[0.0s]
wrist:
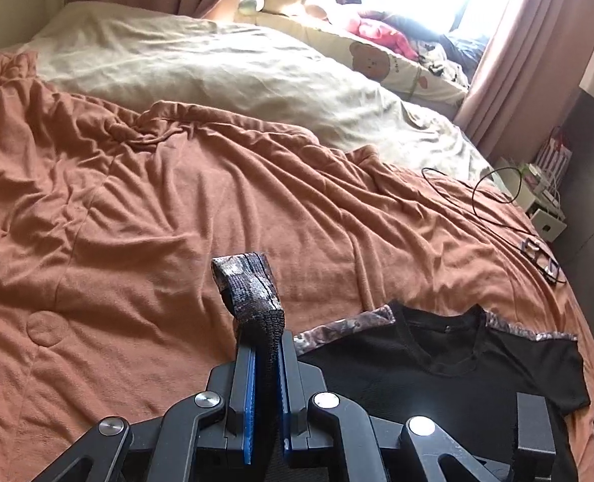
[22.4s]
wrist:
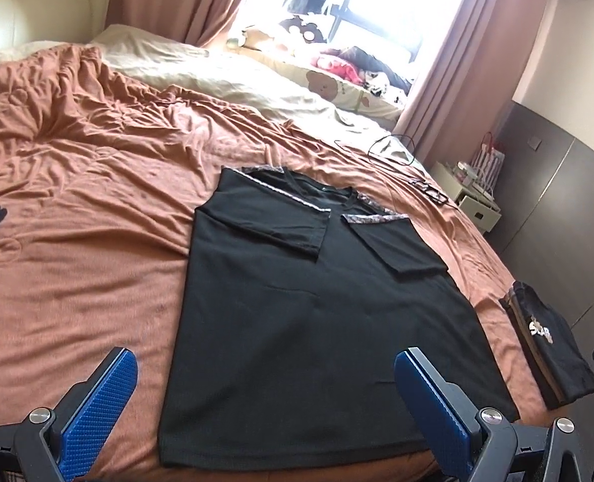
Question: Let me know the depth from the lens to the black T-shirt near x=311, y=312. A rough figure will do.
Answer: 42cm, roughly.

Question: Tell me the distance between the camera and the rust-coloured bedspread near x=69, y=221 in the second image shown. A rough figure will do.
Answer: The rust-coloured bedspread near x=69, y=221 in the second image shown sits about 37cm away.

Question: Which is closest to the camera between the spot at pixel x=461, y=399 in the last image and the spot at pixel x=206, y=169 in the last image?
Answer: That would be the spot at pixel x=461, y=399 in the last image.

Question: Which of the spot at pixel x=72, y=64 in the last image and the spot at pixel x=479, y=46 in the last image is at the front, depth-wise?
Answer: It looks like the spot at pixel x=72, y=64 in the last image is nearer.

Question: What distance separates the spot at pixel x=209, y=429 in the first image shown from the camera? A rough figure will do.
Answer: It's about 7cm away.

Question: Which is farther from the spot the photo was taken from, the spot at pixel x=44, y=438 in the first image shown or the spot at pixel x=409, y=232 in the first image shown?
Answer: The spot at pixel x=409, y=232 in the first image shown.

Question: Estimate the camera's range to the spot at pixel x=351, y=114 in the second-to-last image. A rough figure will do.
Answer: Around 71cm.

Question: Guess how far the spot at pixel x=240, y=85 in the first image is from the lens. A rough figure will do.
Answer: Depth: 58cm.

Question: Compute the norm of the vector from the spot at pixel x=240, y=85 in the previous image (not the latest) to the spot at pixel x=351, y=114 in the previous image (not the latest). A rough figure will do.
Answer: Around 28cm.

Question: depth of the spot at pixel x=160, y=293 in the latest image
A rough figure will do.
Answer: It's about 35cm away.

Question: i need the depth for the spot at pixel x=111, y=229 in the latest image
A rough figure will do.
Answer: 38cm or so.

